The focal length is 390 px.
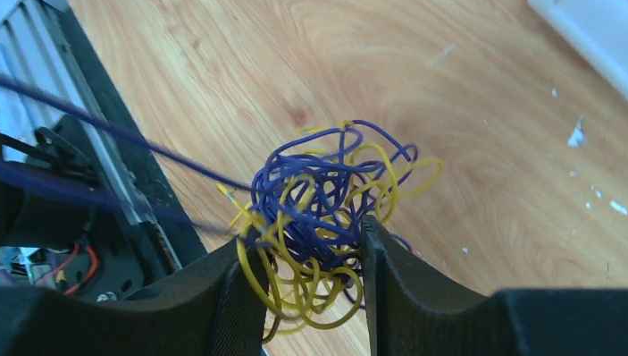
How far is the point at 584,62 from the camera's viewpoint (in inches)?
8.14

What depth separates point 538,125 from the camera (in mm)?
210

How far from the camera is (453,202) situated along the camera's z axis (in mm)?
221

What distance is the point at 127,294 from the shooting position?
0.299m

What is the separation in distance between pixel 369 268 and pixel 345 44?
205 mm

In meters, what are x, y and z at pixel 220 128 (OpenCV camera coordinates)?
(-0.073, -0.039, 0.306)

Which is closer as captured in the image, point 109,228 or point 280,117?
point 280,117

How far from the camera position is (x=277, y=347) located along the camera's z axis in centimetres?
24.8

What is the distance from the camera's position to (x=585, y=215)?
0.192 meters

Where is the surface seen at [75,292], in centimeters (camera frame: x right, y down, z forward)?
(-19.4, 9.4, 32.2)

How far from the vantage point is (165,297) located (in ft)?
0.236

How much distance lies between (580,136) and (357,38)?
0.506 ft

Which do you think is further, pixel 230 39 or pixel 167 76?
pixel 167 76

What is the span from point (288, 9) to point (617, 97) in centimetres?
23.0

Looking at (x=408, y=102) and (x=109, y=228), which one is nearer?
(x=408, y=102)

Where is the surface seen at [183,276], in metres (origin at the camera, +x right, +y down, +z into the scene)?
(-0.029, 0.022, 0.088)

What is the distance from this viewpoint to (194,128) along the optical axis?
0.318m

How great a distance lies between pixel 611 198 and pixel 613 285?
0.044 meters

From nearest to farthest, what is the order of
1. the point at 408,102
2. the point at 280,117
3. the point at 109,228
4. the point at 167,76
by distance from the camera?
the point at 408,102 < the point at 280,117 < the point at 109,228 < the point at 167,76

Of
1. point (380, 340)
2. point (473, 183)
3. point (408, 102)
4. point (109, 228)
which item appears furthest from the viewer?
point (109, 228)

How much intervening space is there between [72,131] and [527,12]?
1.282 feet

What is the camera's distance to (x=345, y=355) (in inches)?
9.00
